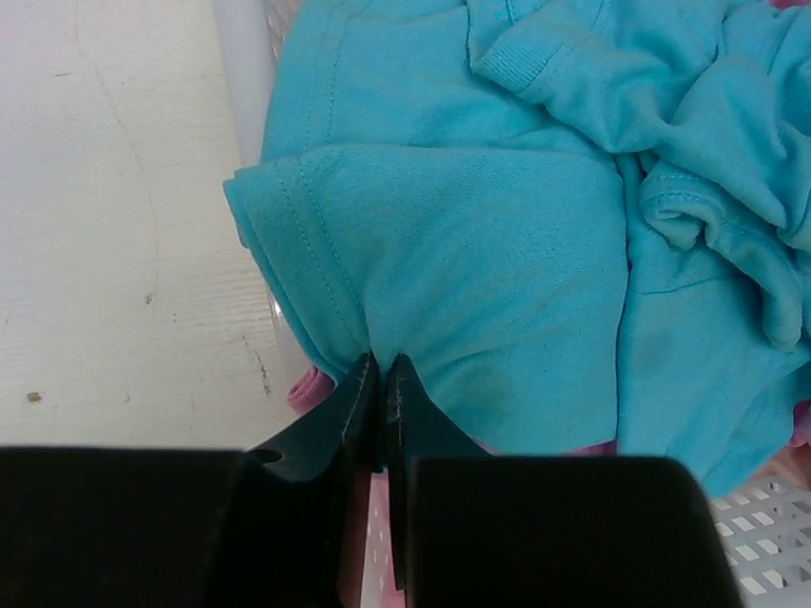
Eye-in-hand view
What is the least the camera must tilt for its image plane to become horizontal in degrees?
Around 7°.

